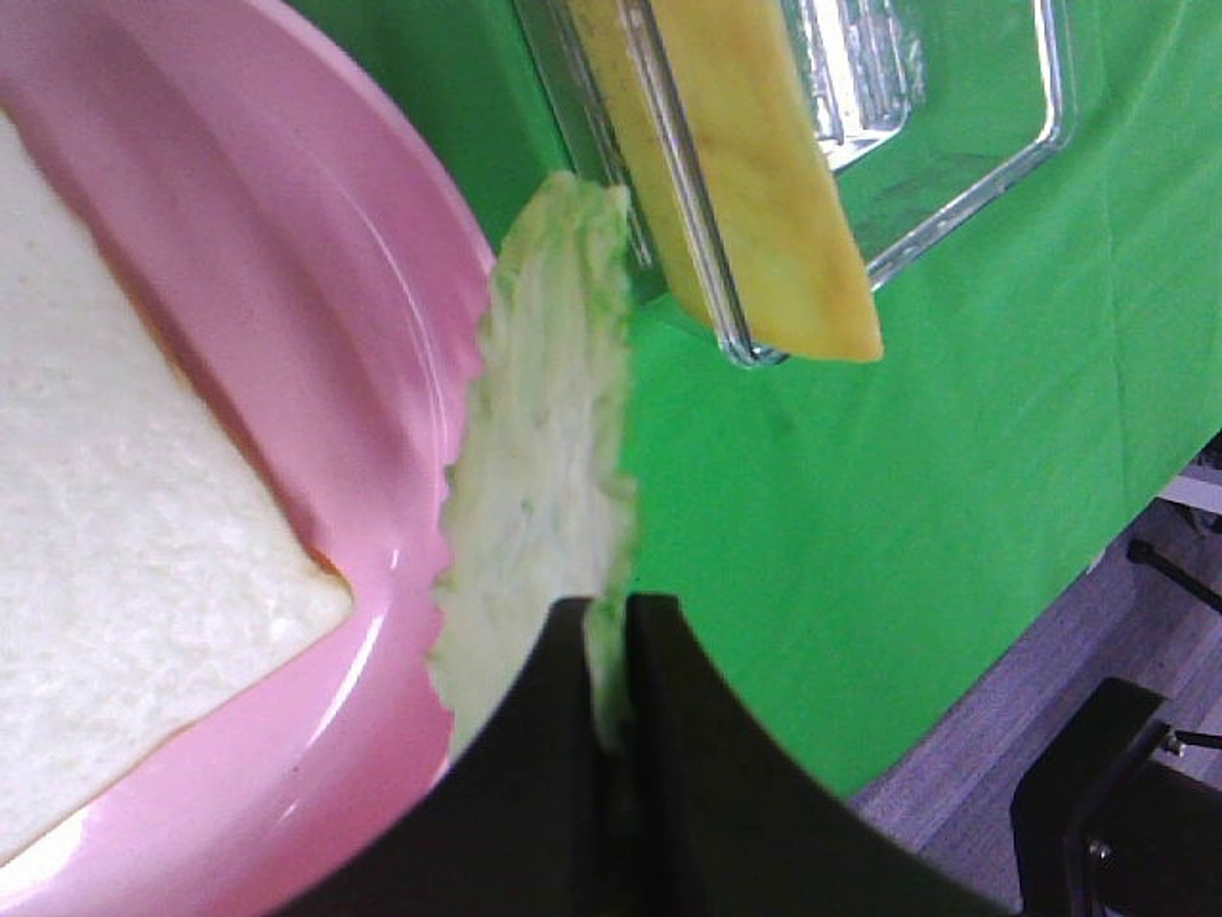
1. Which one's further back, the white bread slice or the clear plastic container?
The clear plastic container is the more distant one.
